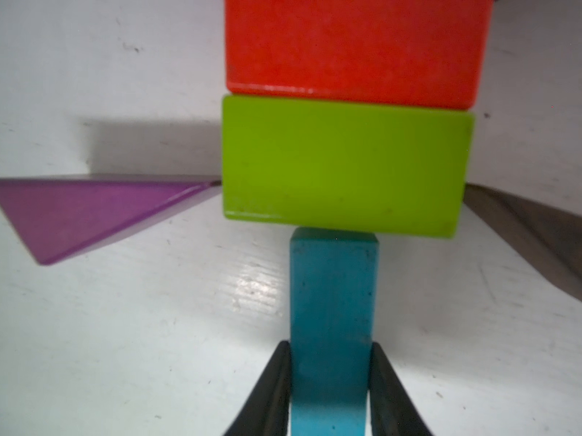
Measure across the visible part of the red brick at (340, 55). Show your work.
Physical size ≈ 5.9 cm
Edge pixels: (225, 55), (483, 55)
Apparent size = 483 - 225 = 258 px
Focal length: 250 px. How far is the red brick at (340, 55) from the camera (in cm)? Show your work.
Depth = focal length · physical size / apparent size = 250 · 5.9 / 258 = 5.7 cm
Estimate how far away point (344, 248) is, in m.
0.076
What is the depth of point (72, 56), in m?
0.083
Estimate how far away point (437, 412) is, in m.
0.109
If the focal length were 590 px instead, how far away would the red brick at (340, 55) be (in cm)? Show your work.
Depth = focal length · physical size / apparent size = 590 · 5.9 / 258 = 13.5 cm
